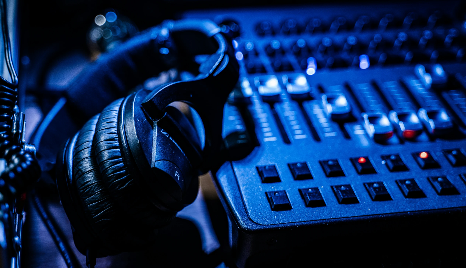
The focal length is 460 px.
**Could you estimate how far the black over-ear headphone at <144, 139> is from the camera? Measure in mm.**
The depth is 254 mm.

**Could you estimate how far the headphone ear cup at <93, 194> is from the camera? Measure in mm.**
The depth is 257 mm.

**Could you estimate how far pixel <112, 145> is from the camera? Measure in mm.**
The depth is 259 mm.

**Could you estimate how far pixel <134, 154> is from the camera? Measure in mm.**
The depth is 251 mm.

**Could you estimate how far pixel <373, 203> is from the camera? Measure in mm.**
The depth is 288 mm.

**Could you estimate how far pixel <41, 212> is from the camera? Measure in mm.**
The depth is 323 mm.

